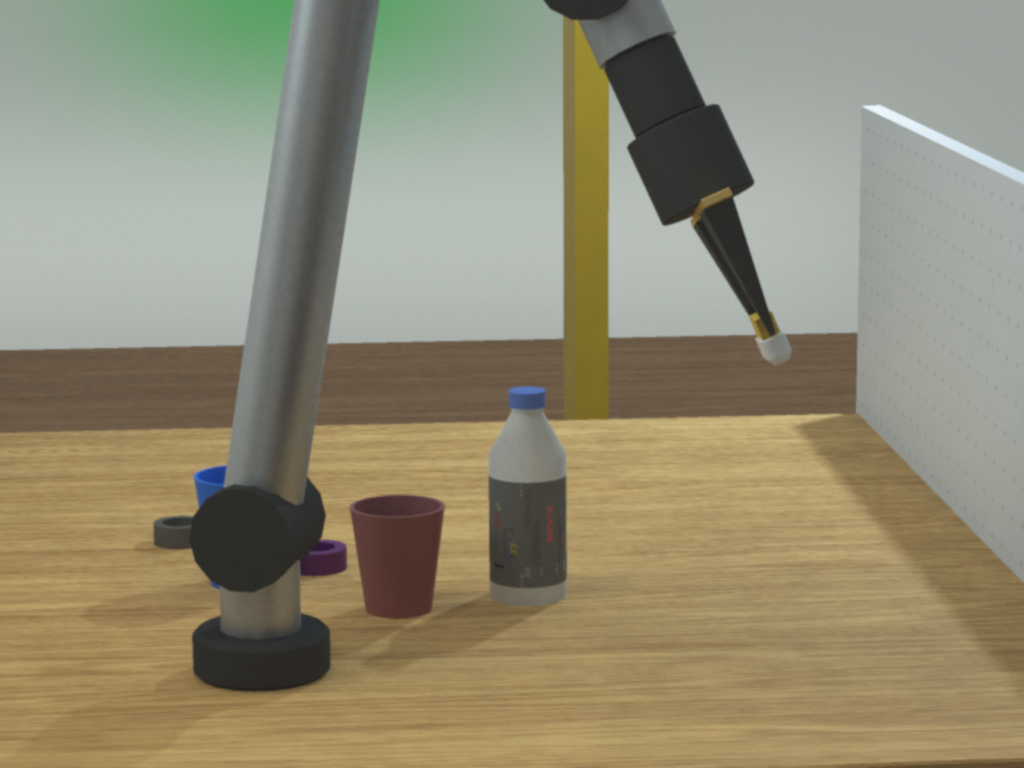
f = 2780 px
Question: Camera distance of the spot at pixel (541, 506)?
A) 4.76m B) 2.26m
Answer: B)

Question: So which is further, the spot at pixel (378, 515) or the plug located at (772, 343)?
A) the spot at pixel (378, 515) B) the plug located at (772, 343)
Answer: A)

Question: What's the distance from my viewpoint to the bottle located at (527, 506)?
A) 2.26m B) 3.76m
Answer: A)

